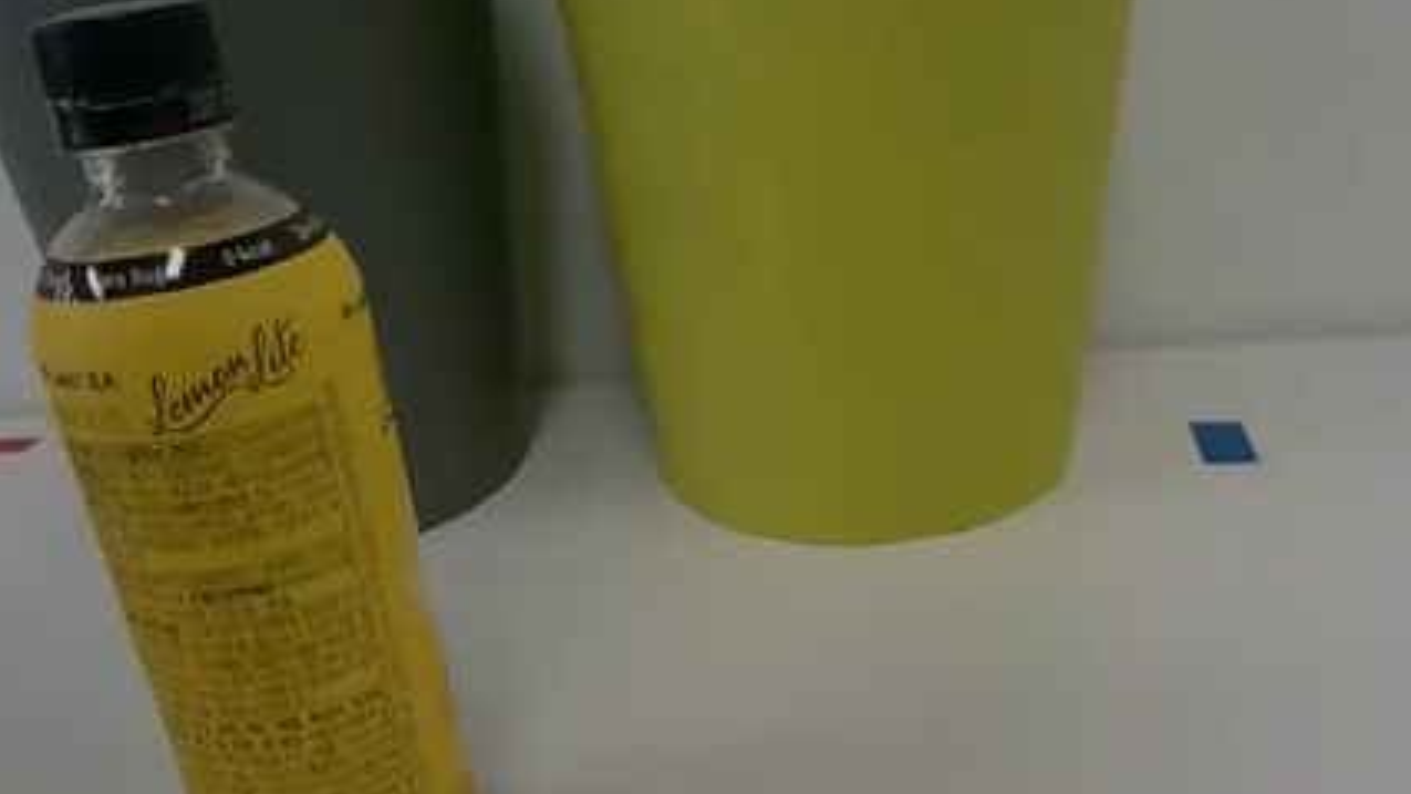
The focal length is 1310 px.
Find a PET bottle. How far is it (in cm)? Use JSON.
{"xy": [253, 553], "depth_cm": 24.3}
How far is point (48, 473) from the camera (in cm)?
61.2
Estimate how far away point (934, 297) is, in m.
0.406
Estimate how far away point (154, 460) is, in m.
0.233
